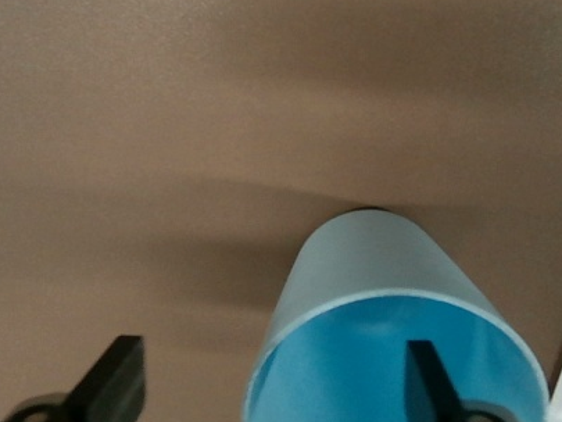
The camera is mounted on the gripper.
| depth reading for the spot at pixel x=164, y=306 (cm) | 22.4 |
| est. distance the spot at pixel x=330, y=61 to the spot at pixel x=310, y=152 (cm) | 3.4 |
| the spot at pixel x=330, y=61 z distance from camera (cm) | 18.6 |
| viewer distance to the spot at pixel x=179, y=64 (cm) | 19.0 |
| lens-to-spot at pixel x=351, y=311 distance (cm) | 22.1 |
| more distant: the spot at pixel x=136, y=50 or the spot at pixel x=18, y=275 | spot at pixel x=18, y=275 |
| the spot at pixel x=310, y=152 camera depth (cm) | 19.8 |
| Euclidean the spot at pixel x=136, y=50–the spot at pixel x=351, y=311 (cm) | 13.0 |
